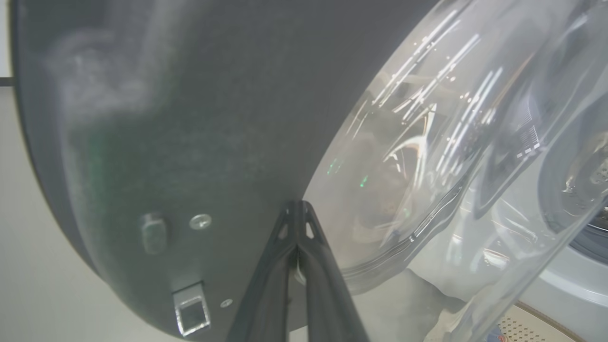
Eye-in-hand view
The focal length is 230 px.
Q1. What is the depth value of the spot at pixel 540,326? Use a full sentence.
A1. The spot at pixel 540,326 has a depth from the camera of 17.3 inches.

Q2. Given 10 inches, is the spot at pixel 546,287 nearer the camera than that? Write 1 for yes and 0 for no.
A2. 0

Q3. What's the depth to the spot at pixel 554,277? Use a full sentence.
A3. The spot at pixel 554,277 appears at a camera distance of 15.6 inches.

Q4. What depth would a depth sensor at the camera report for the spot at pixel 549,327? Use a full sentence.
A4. The depth of the spot at pixel 549,327 is 16.9 inches.

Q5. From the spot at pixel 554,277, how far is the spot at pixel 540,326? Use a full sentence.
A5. The distance of the spot at pixel 554,277 from the spot at pixel 540,326 is about 5.0 inches.

